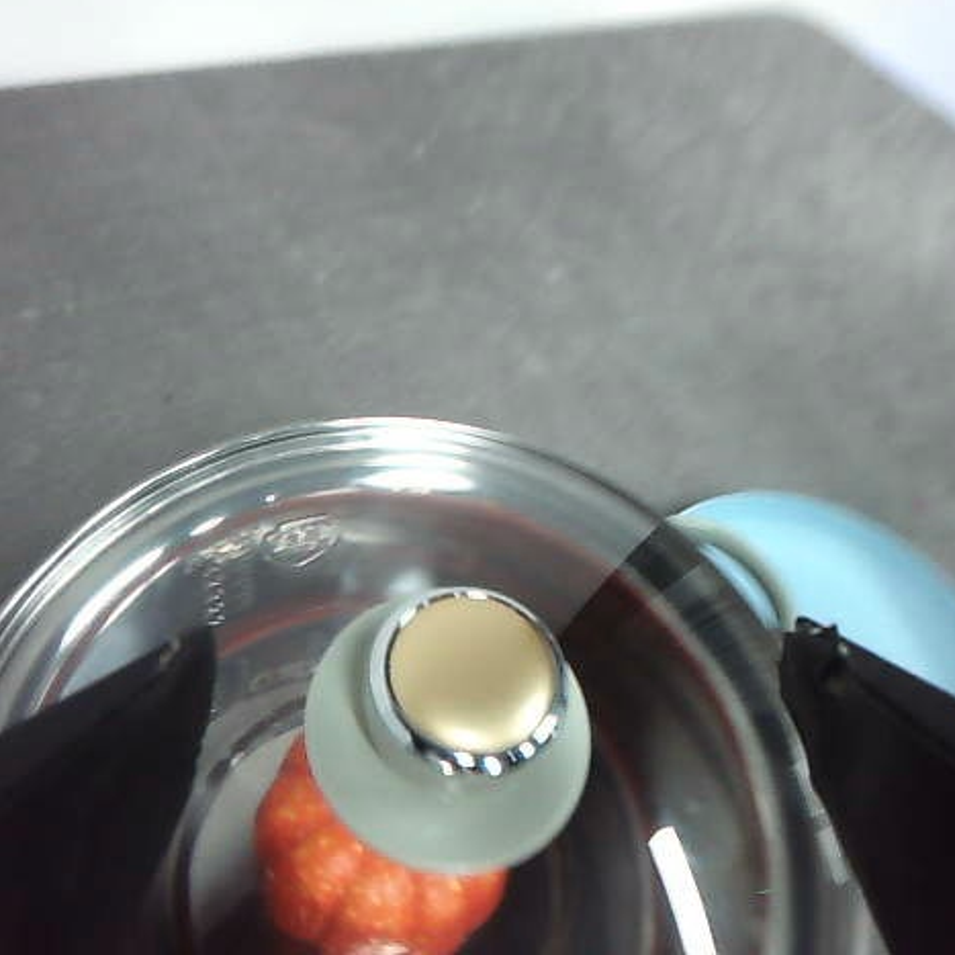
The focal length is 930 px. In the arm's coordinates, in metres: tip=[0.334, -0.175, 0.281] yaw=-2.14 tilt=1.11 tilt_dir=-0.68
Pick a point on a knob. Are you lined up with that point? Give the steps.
Knob: pixel (450, 729)
Going straight down, the gripper lands at: (390, 935)
Error right in the picture ≈ 0.003 m
Error up in the picture ≈ 0.025 m
Picture right, in the arm's axes = (cos(yaw), sin(yaw)) = (cos(-2.14), sin(-2.14)) = (-0.539, -0.842)
Picture up, in the arm's axes = (-sin(yaw), cos(yaw)) = (0.842, -0.539)
Move = error right × picture right + error up × picture up = 0.003 × (-0.539, -0.842) + 0.025 × (0.842, -0.539) = (0.019, -0.016) m
New position = tip + move = (0.334, -0.175) + (0.019, -0.016) = (0.353, -0.191) m
Length of the move = √(0.019² + (-0.016)²) = 0.025 m
Lined up (within 0.02 m)? 0.025 ≥ 0.02, so no
